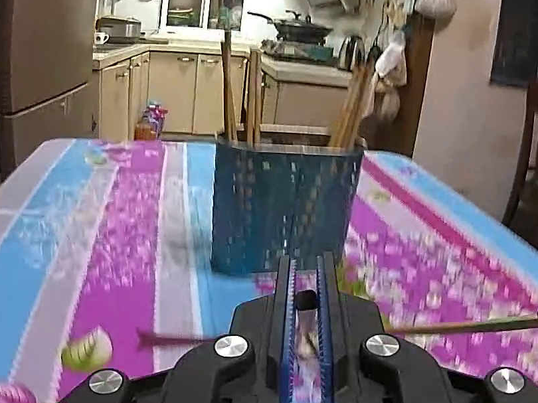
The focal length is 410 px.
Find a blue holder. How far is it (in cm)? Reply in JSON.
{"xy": [286, 212], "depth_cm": 39.5}
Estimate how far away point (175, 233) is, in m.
0.470
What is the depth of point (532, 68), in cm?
190.9
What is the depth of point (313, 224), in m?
0.409
